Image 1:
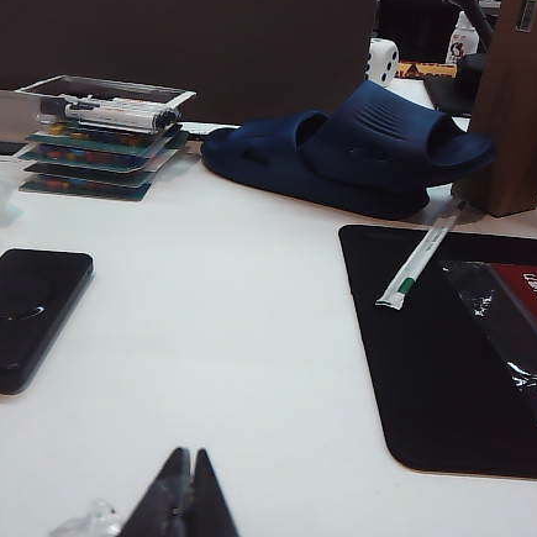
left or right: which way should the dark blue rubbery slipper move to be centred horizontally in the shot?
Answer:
left
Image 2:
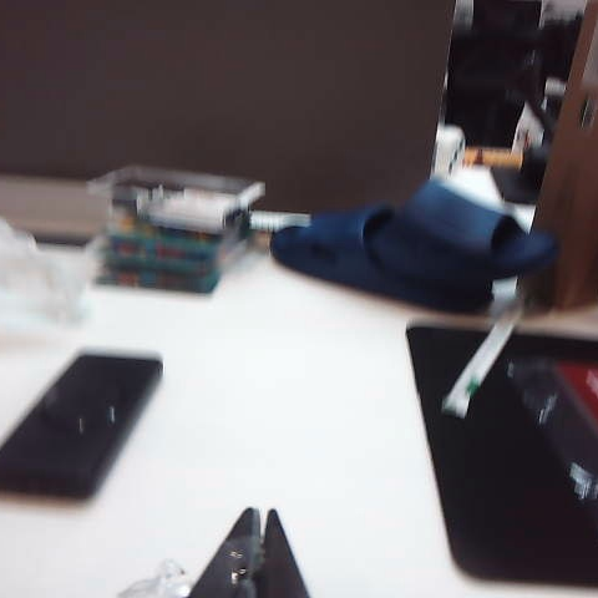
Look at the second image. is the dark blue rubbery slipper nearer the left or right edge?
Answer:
right
